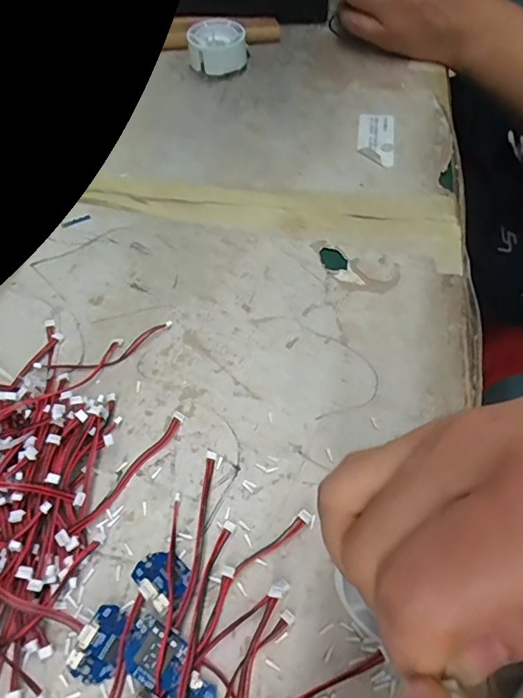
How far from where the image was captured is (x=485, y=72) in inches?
17.48

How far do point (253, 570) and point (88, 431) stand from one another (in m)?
0.111

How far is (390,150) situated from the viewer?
39.2 cm

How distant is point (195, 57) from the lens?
0.449 m

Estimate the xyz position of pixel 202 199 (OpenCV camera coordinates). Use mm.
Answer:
(-45, -115, 365)

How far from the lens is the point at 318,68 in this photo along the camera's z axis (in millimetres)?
471

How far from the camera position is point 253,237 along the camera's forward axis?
0.342 metres

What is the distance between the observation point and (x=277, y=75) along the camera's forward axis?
18.48 inches

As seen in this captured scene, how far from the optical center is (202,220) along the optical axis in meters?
0.351

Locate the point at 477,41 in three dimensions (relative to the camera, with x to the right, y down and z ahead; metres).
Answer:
(0.191, -0.271, 0.420)

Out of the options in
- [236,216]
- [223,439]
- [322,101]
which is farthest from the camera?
[322,101]

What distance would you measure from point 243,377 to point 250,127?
0.249 metres

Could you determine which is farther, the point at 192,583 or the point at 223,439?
the point at 223,439

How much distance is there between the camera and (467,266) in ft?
1.067

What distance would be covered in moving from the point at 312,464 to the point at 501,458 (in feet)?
0.502

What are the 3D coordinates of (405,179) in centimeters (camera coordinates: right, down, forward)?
(11.2, -13.2, 37.1)

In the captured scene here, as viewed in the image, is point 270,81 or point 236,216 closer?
point 236,216

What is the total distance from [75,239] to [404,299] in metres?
0.235

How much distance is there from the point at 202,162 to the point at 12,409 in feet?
0.805

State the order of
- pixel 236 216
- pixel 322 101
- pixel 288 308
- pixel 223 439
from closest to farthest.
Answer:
pixel 223 439 < pixel 288 308 < pixel 236 216 < pixel 322 101

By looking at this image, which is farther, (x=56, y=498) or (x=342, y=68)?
(x=342, y=68)

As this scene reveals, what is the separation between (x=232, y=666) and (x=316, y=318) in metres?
0.188

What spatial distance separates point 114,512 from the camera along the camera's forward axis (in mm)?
241
